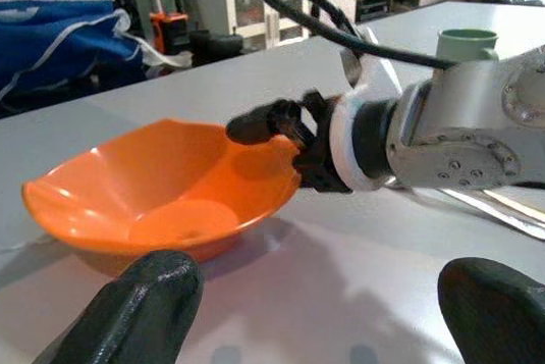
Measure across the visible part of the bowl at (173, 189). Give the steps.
Physical size ≈ 18.3 cm
Edges: (21, 191), (297, 188)
Apparent size = √((297 − 21)² + (191 − 188)²) = 276 px
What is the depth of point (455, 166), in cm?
20.6
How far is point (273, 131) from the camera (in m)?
0.274
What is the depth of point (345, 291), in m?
0.268
